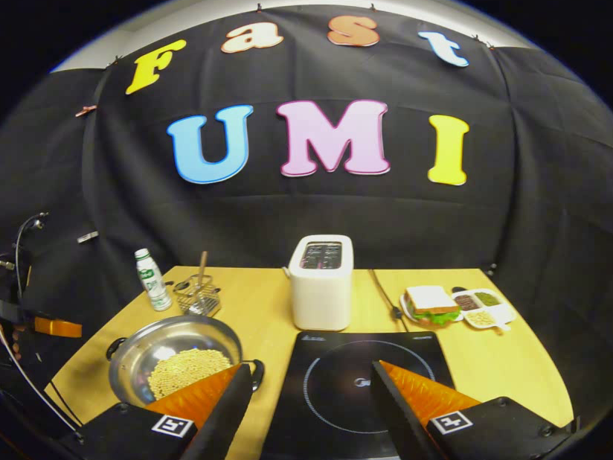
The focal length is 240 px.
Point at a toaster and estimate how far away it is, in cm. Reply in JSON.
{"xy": [321, 280], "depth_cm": 45.1}
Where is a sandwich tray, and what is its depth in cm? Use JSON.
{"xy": [429, 301], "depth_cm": 50.1}
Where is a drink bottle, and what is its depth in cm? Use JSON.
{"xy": [150, 279], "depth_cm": 54.9}
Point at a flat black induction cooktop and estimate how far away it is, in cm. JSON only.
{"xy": [346, 406], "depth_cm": 28.6}
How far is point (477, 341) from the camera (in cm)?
39.8
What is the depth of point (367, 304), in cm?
60.2
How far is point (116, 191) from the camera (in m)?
0.693
